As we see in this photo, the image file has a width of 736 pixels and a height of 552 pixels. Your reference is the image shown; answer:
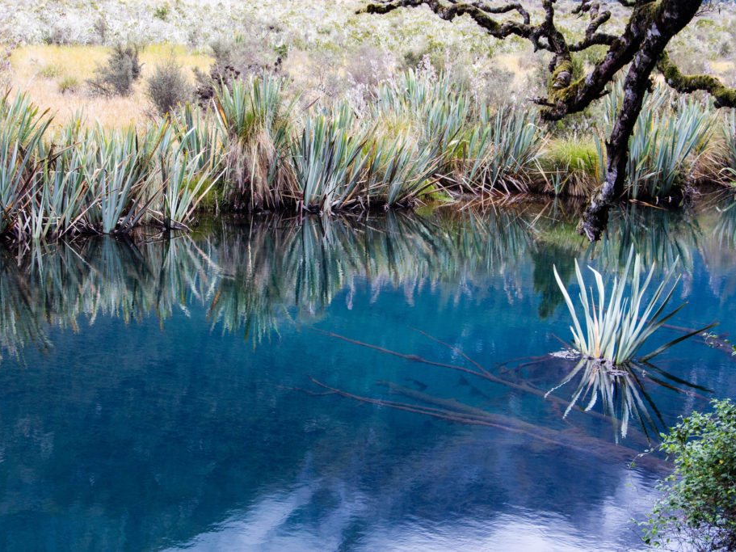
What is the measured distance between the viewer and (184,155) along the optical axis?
9580 millimetres

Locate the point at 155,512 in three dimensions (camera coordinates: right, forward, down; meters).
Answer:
(-0.92, 3.40, 1.02)

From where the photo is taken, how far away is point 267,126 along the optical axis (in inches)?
402

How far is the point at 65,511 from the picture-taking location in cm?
337

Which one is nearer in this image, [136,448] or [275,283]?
[136,448]

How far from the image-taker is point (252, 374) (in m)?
5.06

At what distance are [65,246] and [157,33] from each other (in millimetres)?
25237

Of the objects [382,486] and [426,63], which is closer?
[382,486]

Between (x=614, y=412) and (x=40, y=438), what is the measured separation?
123 inches

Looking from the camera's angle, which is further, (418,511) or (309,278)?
(309,278)

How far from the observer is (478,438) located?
4.15 meters

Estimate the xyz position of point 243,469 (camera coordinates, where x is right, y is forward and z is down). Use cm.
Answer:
(-60, 381, 93)

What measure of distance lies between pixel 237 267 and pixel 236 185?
3.04 meters

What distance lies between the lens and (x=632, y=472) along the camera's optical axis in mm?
3825

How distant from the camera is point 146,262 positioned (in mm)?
7869

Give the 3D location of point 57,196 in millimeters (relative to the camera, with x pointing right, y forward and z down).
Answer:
(-3255, 8266, -831)

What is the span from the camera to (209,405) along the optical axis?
4.55 m

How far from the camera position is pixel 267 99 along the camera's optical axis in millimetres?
10230

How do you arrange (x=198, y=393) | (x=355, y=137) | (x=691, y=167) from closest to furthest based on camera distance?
(x=198, y=393), (x=355, y=137), (x=691, y=167)

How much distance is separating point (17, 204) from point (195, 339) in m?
3.64

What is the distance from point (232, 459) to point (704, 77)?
182 inches

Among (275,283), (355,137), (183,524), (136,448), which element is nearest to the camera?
(183,524)

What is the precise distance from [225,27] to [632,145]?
24.6m
